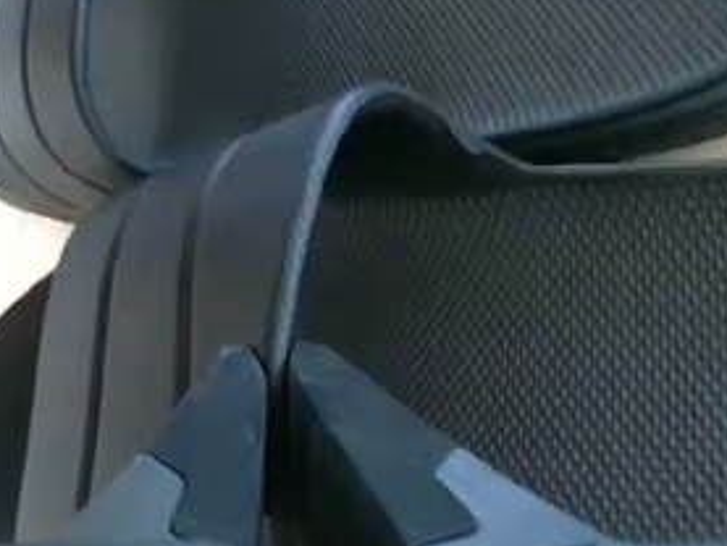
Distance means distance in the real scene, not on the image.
The point at (413, 355) and the point at (531, 190) are 0.034 m apart.
The point at (300, 413) and the point at (153, 22) are 0.138 m apart.
The point at (392, 353) and the point at (636, 64) are 0.062 m apart.
The depth of the point at (486, 518) is 0.066 m.
